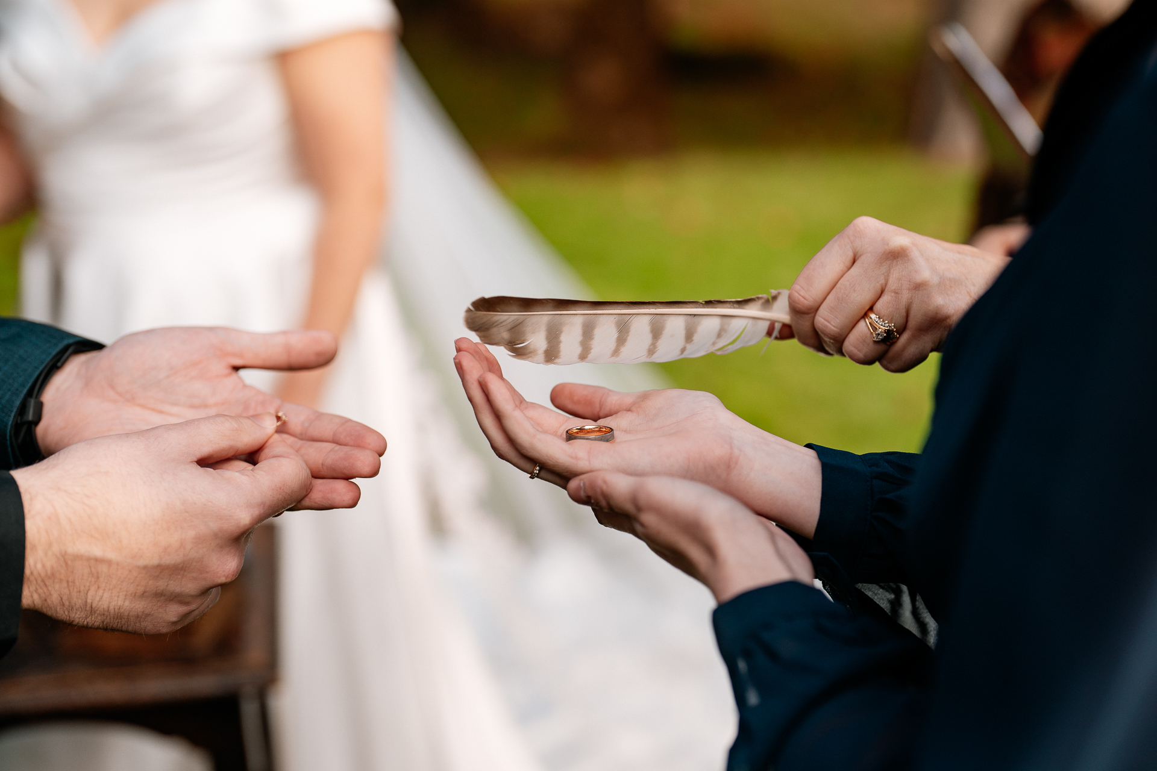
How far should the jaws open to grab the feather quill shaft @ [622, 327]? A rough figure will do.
3 cm

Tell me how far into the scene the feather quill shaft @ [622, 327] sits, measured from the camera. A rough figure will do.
53 cm

